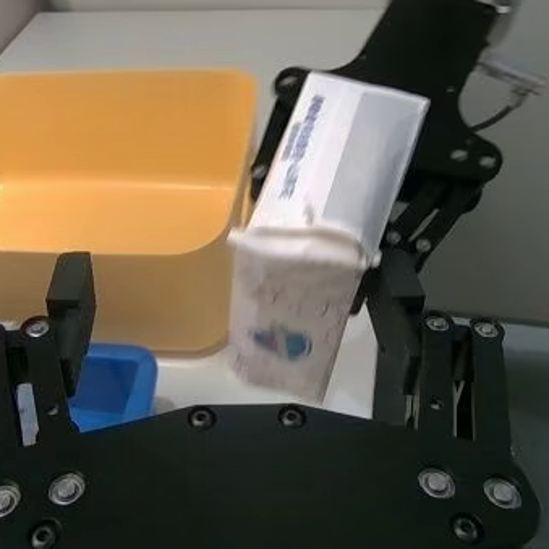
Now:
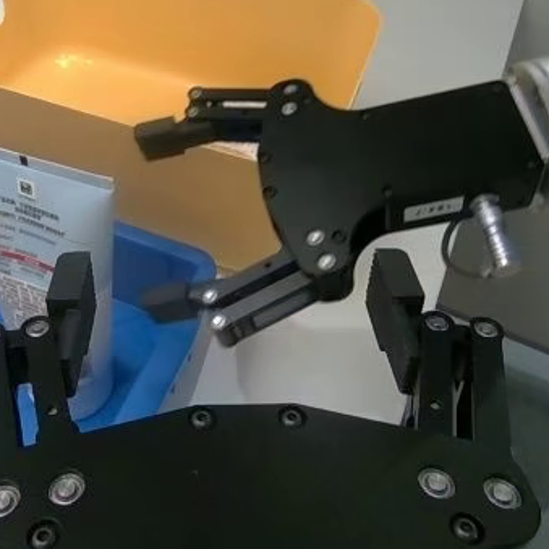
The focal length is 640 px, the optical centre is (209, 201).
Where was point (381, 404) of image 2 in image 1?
hidden
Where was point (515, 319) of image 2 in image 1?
[501, 303]
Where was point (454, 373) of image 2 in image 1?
on the gripper
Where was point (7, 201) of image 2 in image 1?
out of view
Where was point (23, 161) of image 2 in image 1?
out of view
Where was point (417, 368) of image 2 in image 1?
on the gripper
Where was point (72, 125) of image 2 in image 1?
out of view
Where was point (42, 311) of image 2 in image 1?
out of view
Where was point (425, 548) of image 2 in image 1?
on the gripper
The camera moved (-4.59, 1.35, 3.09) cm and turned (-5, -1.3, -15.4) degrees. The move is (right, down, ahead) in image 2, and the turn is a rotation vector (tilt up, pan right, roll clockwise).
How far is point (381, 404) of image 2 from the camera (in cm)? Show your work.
In image 1: hidden, so can't triangulate
Estimated depth ≈ 37.5 cm
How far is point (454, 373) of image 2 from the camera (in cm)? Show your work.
In image 1: it moves with the camera, so can't triangulate
Estimated depth ≈ 15.0 cm
